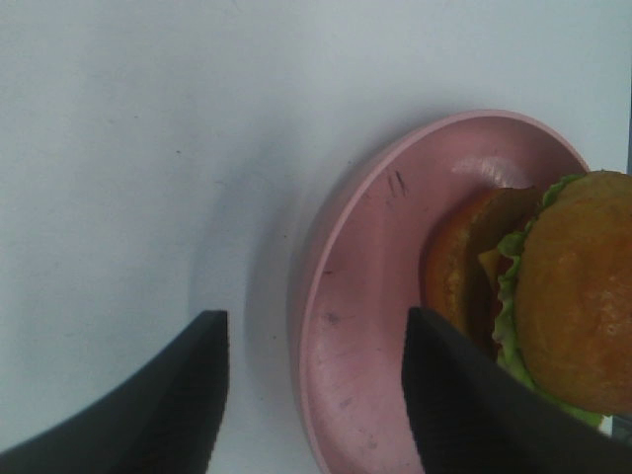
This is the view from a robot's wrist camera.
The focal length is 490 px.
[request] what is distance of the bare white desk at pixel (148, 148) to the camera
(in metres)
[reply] Its depth is about 0.159 metres.
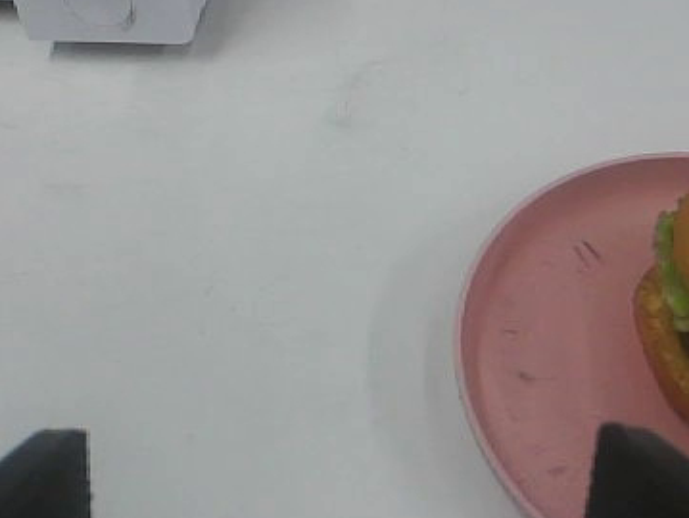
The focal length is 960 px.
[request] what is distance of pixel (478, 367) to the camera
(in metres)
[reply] Its depth is about 0.382 metres.
